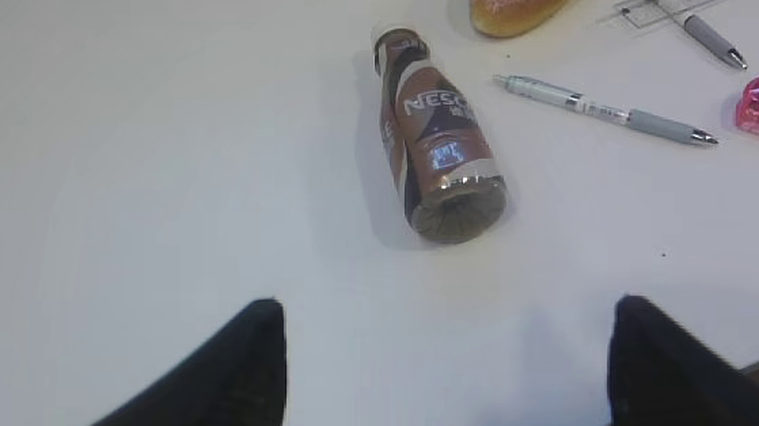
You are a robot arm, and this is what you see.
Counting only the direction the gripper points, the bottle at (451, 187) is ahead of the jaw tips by 219 millimetres.
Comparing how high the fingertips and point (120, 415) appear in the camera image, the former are higher.
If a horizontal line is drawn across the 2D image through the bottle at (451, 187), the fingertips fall below it.
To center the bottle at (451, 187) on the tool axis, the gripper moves 5 millimetres to the right and 61 millimetres down.
